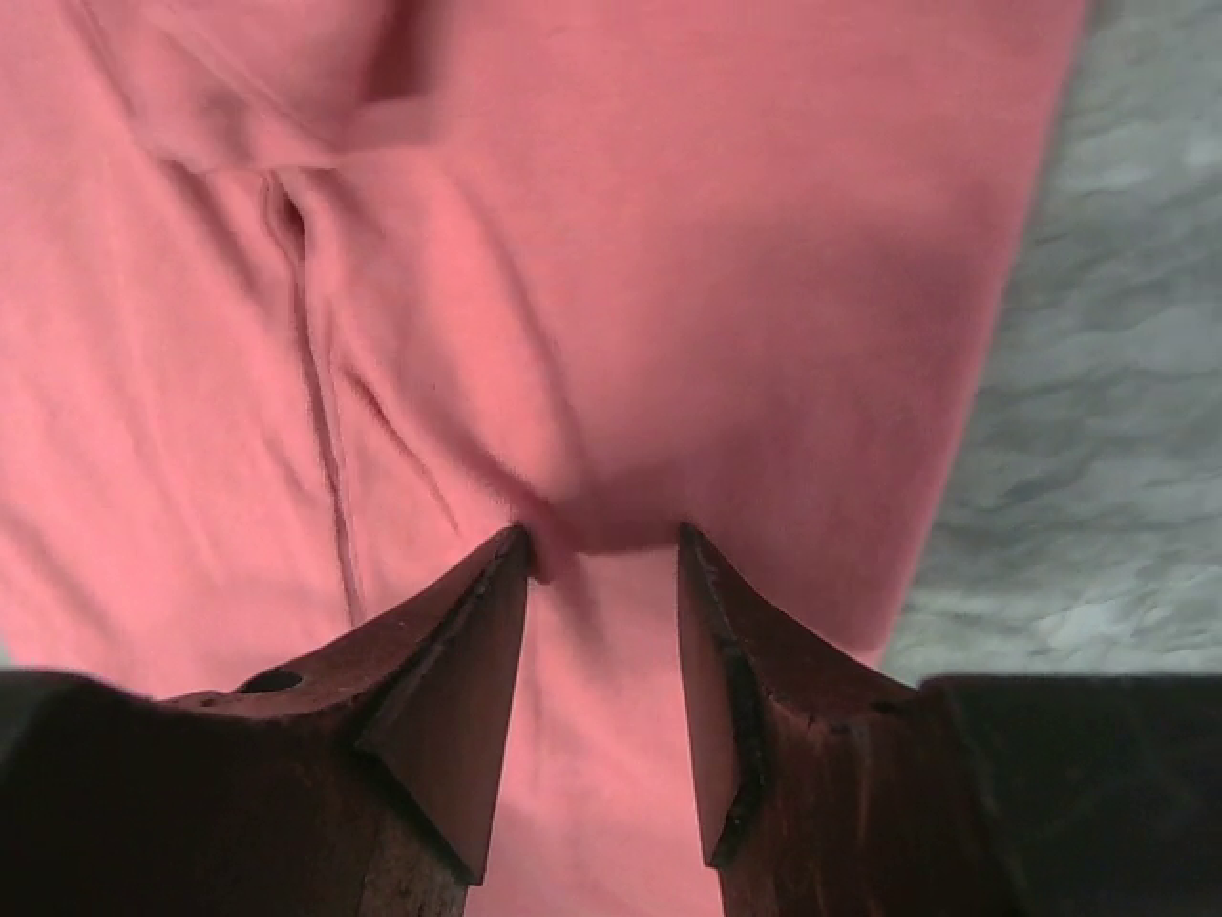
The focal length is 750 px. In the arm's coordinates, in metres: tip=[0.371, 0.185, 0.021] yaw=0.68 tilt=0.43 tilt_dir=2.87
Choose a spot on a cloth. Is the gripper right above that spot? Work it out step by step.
Cloth: at (375, 281)
Where the gripper would land: (600, 545)
Offset right in the image ≈ -0.043 m
Offset up in the image ≈ 0.049 m
Image right, in the arm's axes = (cos(yaw), sin(yaw)) = (cos(0.68), sin(0.68)) = (0.778, 0.629)
Image up, in the arm's axes = (-sin(yaw), cos(yaw)) = (-0.629, 0.778)
Move = offset right · image right + offset up · image up = -0.043 · (0.778, 0.629) + 0.049 · (-0.629, 0.778) = (-0.064, 0.011) m
New position = tip + move = (0.371, 0.185) + (-0.064, 0.011) = (0.307, 0.196) m
Distance to move = √((-0.064)² + 0.011²) = 0.065 m
Lined up (within 0.02 m)? 0.065 ≥ 0.02, so no
